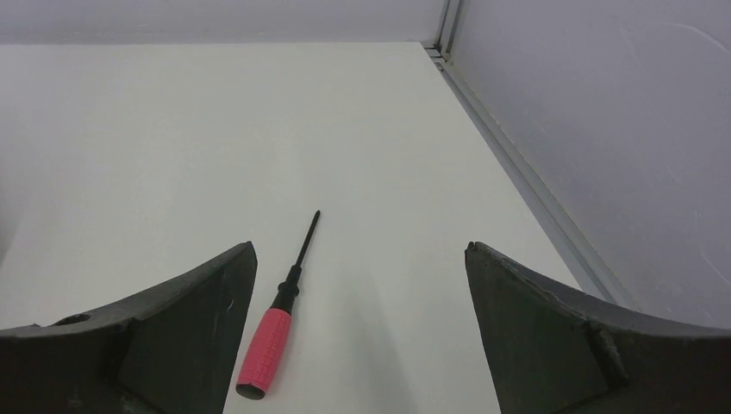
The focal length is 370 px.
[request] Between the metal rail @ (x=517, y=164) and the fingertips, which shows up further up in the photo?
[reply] The metal rail @ (x=517, y=164).
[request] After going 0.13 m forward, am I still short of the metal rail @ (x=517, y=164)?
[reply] Yes.
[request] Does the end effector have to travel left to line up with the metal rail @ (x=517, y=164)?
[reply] No.
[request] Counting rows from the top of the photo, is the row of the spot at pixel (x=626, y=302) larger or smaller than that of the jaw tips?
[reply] Larger.
